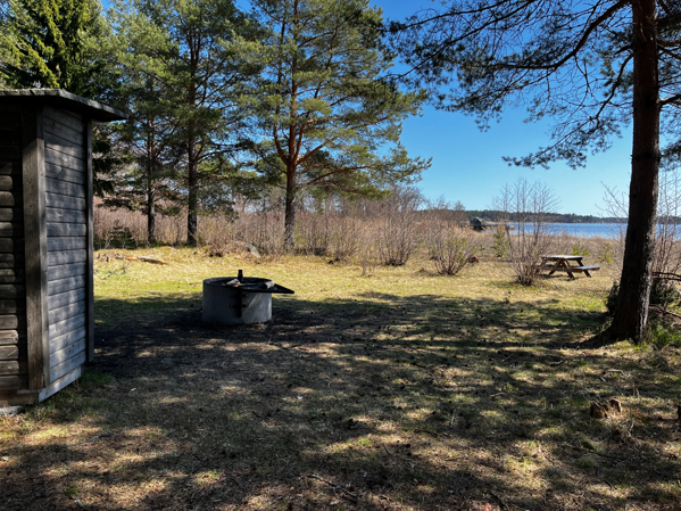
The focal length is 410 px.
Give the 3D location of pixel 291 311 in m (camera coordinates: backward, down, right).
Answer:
(-7.58, 1.02, -0.90)

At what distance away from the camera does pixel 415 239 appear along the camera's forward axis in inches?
568

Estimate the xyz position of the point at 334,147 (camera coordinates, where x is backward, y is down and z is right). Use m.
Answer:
(-16.56, -4.34, -0.23)

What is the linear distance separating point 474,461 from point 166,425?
7.61ft

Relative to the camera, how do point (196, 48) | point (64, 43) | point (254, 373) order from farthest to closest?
point (196, 48), point (64, 43), point (254, 373)

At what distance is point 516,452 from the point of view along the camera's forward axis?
9.75ft

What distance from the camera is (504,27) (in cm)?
533

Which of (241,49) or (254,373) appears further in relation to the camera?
(241,49)

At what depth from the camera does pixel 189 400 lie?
371 centimetres

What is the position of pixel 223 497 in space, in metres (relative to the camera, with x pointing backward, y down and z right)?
(-2.37, 1.39, -0.67)

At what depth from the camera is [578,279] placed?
39.8ft

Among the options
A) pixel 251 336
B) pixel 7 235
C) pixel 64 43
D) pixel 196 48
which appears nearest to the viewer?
pixel 7 235

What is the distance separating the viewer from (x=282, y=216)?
1769 centimetres

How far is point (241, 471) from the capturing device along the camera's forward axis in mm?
2638

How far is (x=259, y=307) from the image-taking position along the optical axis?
6.49m

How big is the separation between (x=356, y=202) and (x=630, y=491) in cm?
1805

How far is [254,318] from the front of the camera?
6.47m

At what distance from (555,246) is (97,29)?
64.4ft

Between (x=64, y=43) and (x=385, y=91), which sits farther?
(x=64, y=43)

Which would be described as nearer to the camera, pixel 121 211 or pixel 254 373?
pixel 254 373

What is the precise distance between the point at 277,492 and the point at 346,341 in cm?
335

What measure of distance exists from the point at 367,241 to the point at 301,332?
873 cm

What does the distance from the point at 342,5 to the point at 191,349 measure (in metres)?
13.9
